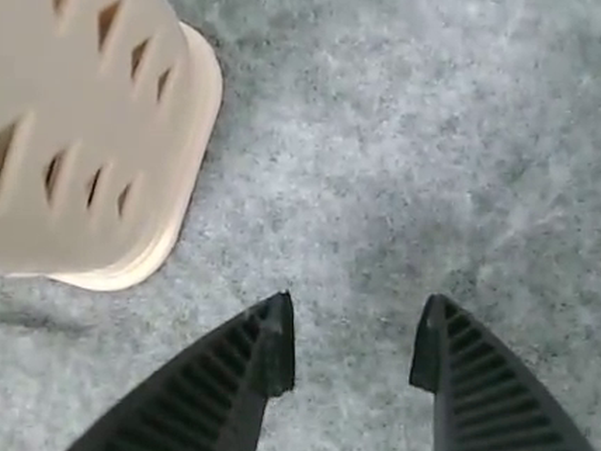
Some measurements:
**Question:** Let me know the depth of the grey carpet at (555, 87).
**Answer:** 15.6 cm

**Question:** Tell me how far into the scene the spot at (459, 351) sits, measured from the camera.
**Answer:** 11.3 cm

**Question:** Give me the depth of the spot at (141, 290).
**Answer:** 16.3 cm

**Question:** what depth is the spot at (65, 385) at
**Answer:** 16.2 cm

**Question:** Does the spot at (70, 415) lie beyond 28 cm of the camera?
**Answer:** no

